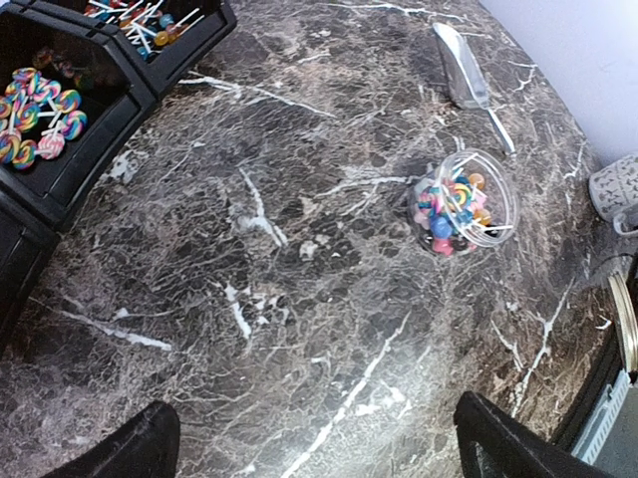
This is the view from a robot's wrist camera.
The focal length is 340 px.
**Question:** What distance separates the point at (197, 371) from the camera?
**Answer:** 21.2 cm.

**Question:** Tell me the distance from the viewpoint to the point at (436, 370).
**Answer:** 26.2 cm.

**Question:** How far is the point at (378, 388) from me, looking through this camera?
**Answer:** 24.3 cm.

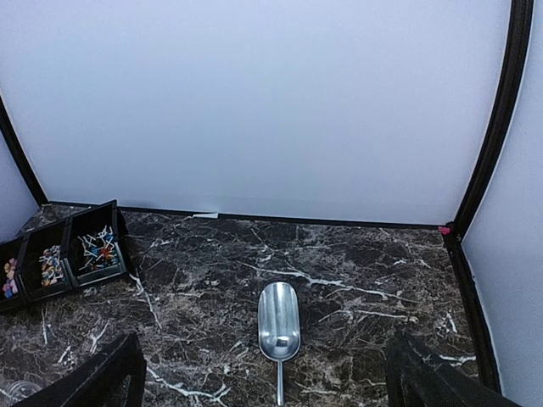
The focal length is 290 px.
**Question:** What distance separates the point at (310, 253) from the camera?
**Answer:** 54.0 cm.

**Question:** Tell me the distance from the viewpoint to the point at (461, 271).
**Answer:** 48.2 cm.

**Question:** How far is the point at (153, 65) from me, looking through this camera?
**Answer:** 47.9 cm.

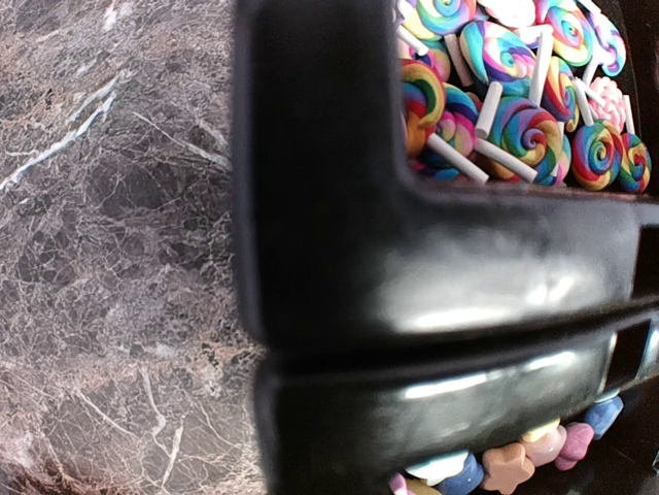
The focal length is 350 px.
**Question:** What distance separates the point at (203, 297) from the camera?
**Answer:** 14.5 cm.

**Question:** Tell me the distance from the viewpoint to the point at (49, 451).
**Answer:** 14.1 cm.

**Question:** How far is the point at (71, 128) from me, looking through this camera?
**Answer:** 13.4 cm.

